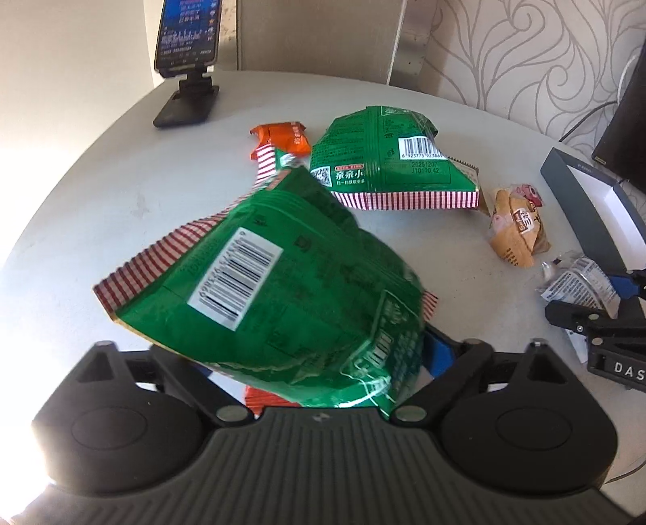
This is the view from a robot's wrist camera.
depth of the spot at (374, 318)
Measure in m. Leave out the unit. 0.104
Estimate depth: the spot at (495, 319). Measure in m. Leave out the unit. 0.178
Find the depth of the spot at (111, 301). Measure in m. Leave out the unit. 0.073
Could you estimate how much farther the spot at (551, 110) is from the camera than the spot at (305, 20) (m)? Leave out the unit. 0.066
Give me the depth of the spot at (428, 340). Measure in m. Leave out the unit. 0.114
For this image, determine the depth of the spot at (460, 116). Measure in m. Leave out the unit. 0.380
